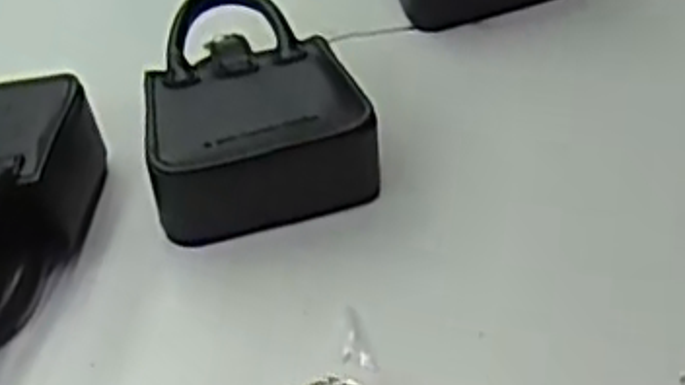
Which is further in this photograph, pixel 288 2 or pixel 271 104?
pixel 288 2

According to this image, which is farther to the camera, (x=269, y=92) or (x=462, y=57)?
(x=462, y=57)

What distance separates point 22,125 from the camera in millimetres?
375

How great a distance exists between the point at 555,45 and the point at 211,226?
17.4 cm

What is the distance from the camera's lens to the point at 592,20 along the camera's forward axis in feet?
1.551

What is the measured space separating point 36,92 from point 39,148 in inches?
1.33

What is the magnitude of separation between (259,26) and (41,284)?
0.126 m

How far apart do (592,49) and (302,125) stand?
0.513ft

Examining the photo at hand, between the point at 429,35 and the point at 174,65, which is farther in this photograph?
the point at 429,35

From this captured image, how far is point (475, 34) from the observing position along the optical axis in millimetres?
465

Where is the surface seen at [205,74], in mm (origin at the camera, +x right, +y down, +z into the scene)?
(-49, -42, 400)

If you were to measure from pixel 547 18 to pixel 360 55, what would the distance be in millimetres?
81

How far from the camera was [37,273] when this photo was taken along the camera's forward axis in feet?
1.229

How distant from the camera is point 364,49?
454 millimetres

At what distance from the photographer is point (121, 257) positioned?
37.9 centimetres

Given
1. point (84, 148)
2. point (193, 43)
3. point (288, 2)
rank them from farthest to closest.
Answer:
point (288, 2) > point (193, 43) > point (84, 148)

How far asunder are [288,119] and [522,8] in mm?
144

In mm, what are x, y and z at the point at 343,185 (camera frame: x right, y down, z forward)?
(0, -2, 379)

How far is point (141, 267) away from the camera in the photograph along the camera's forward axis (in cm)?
37.8

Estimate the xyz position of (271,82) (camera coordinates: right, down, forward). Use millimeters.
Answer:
(-25, -38, 390)

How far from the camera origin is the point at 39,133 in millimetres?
371

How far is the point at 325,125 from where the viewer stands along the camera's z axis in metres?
0.367

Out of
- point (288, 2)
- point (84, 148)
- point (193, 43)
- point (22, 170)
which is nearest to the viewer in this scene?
point (22, 170)
